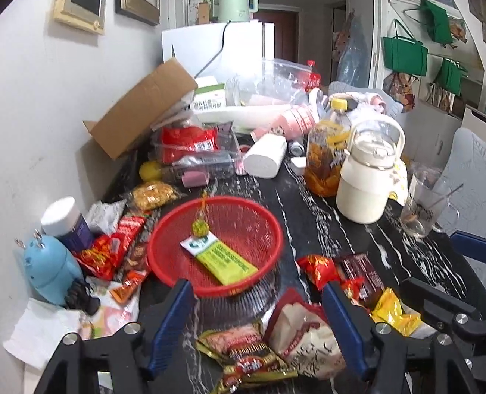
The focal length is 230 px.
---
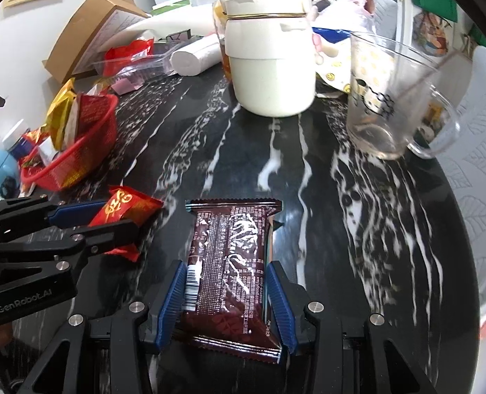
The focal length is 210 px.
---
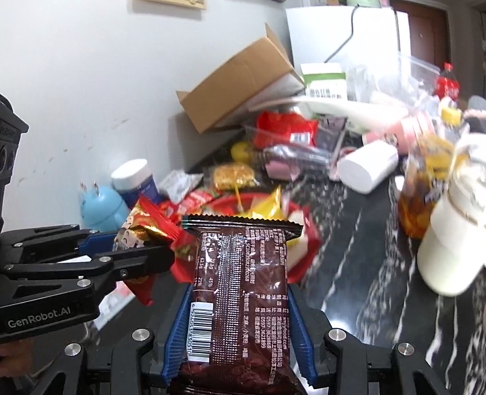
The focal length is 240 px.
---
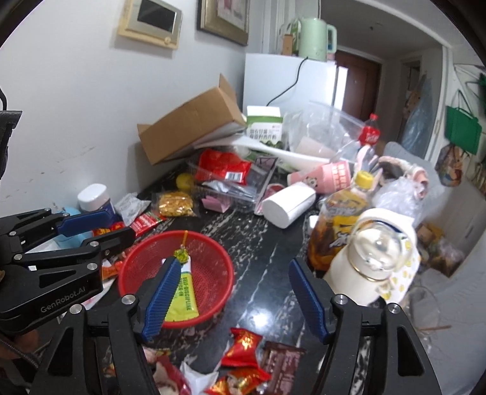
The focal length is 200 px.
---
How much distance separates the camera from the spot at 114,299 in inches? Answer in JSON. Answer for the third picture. {"estimate_in": 11.4}
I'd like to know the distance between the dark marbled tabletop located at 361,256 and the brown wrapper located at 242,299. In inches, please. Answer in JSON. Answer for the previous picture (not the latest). {"estimate_in": 10.2}
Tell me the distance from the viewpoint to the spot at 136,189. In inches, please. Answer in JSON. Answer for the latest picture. {"estimate_in": 20.8}
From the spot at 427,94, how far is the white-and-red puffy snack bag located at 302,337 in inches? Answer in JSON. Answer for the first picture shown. {"estimate_in": 103.7}
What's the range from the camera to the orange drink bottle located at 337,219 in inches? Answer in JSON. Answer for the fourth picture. {"estimate_in": 11.0}
